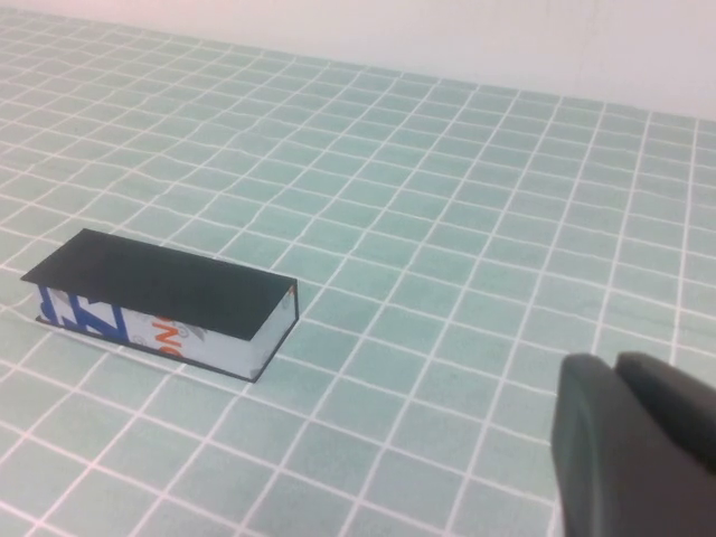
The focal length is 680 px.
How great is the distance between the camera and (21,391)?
0.436m

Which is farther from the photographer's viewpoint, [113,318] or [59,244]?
[59,244]

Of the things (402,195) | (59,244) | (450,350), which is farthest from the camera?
(402,195)

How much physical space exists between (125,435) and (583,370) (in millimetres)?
356

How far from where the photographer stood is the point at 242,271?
461 mm

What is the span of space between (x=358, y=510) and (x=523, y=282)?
0.797 ft

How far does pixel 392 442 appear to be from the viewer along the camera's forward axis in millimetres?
405

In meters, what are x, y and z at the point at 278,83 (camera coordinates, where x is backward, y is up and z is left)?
(-0.865, 0.254, 0.099)

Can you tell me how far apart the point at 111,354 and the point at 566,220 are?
0.393m

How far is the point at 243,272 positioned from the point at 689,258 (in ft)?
1.185

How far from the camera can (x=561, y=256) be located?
0.560 meters

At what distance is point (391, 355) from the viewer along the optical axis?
466mm

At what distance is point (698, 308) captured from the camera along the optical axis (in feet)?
1.665

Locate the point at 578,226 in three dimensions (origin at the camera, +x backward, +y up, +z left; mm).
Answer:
(-597, 49, -195)

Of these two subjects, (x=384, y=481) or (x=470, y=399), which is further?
(x=470, y=399)

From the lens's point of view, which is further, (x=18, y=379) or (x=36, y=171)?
(x=36, y=171)

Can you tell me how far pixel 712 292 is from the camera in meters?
0.522

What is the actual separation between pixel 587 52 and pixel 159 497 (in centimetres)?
67.3

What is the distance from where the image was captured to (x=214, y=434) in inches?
16.09

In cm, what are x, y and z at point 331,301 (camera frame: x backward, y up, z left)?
(-51.3, -1.4, 1.8)

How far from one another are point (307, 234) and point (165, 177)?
6.95 inches

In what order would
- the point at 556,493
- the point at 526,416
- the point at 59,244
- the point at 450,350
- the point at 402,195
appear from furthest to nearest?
the point at 402,195 > the point at 59,244 > the point at 450,350 > the point at 526,416 > the point at 556,493

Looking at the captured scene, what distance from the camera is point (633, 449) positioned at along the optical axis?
67 mm
